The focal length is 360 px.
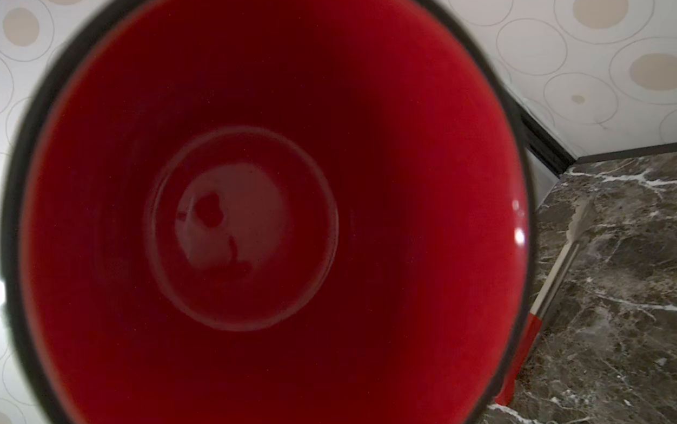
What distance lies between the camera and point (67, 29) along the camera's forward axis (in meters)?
0.562

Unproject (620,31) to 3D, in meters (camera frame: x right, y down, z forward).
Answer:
(0.347, -0.210, 0.540)

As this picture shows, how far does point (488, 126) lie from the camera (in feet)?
0.232

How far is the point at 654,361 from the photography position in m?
0.412

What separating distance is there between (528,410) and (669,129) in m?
0.425

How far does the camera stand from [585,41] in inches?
22.74

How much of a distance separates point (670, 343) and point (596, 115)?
0.370 meters

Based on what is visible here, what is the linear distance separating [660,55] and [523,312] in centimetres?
61.9

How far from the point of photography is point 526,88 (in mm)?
707

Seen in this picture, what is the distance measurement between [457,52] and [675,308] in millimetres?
505

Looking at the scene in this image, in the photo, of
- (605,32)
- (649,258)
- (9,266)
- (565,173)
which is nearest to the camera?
(9,266)

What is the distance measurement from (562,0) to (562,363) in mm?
435

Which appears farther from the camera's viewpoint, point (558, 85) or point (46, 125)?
point (558, 85)

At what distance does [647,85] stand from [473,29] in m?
0.246

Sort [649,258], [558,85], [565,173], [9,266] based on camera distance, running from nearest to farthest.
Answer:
[9,266]
[649,258]
[558,85]
[565,173]

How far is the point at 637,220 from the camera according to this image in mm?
542

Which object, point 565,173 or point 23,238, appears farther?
point 565,173

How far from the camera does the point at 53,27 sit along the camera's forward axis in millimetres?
555

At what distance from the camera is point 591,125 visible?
0.685 meters

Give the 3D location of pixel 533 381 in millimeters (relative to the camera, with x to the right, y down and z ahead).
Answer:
(240, 202, 492)

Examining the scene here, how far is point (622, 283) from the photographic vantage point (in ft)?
1.634

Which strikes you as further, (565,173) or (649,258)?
(565,173)

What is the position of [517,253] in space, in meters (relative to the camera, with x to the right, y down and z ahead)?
(0.031, 0.007, 0.071)
